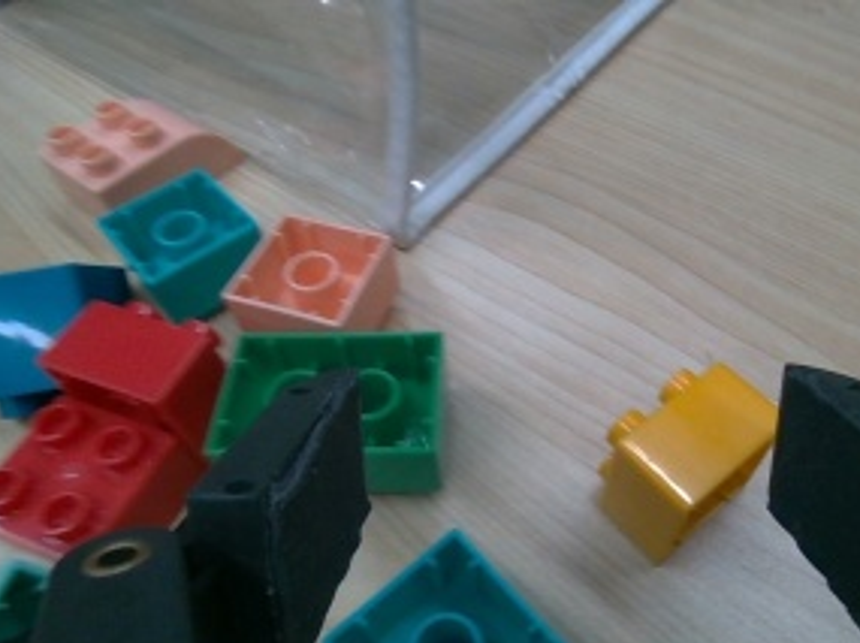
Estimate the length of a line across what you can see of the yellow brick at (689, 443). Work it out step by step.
Real size ≈ 4.1 cm
Endpoints: (612, 517), (750, 386)
Size in pixels = √((750 − 612)² + (517 − 386)²) = 190 px
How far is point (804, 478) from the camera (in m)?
0.090
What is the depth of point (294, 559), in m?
0.070
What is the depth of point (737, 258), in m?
0.199
